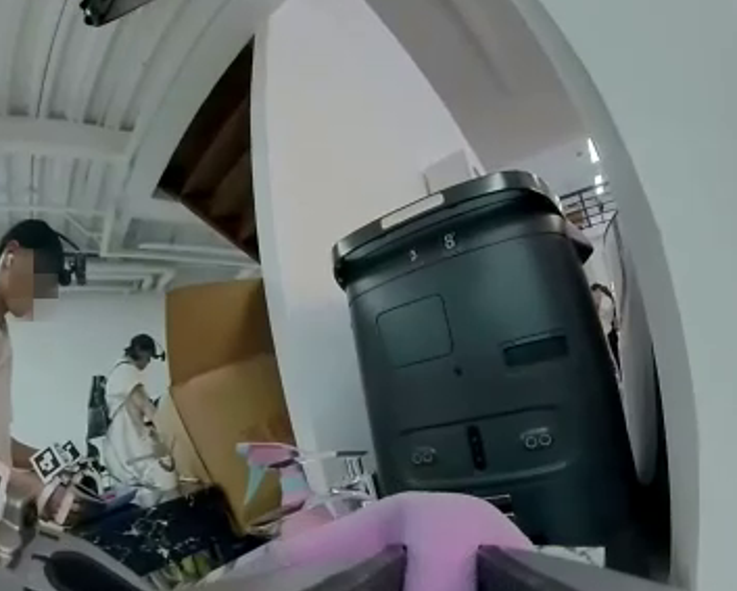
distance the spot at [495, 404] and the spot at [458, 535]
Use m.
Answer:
distance from the spot at [495, 404] to the spot at [458, 535] is roughly 0.473 metres
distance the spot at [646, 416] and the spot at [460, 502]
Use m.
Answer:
distance from the spot at [646, 416] to the spot at [460, 502] is roughly 0.793 metres
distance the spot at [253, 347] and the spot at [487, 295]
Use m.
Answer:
distance from the spot at [253, 347] to the spot at [487, 295] is roughly 0.739 metres
